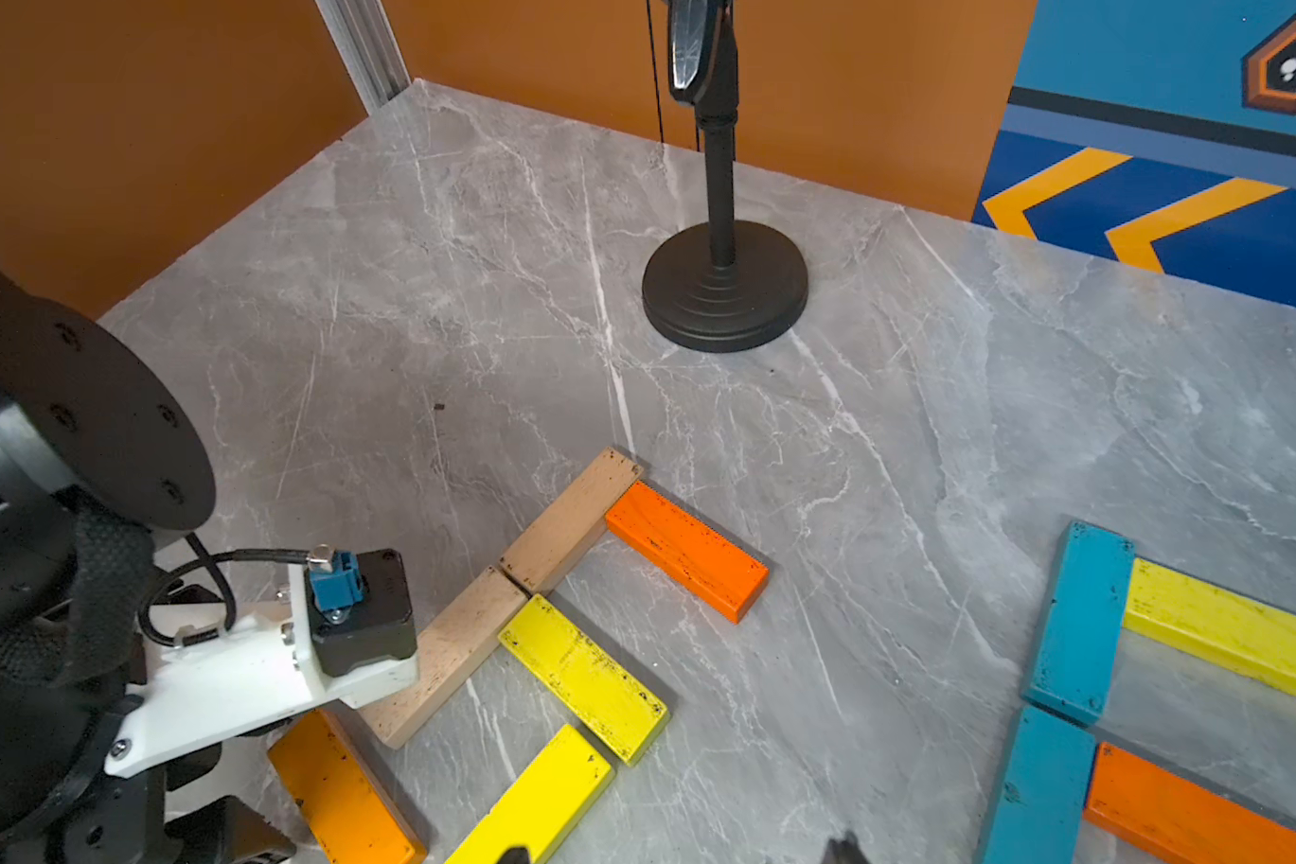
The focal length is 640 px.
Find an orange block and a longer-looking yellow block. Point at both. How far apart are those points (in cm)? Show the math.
Orange block: pixel (704, 563), depth ≈ 32.8 cm
Longer-looking yellow block: pixel (541, 807), depth ≈ 27.6 cm
Difference across the image ≈ 12.0 cm
Depth difference = 32.8 - 27.6 = 5.2 cm
Total distance = √(difference across the image² + depth difference²) = √(12.0² + 5.2²) = 13.1 cm
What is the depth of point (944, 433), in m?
0.372
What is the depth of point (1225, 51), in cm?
34.8
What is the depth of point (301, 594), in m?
0.213
